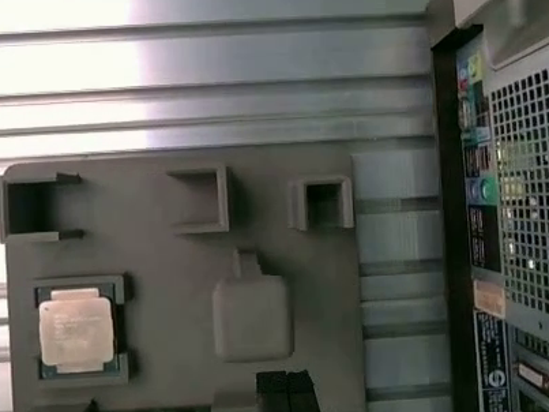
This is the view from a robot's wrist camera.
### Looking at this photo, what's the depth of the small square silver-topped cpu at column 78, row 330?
318 mm.

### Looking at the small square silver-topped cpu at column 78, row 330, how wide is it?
43 mm.

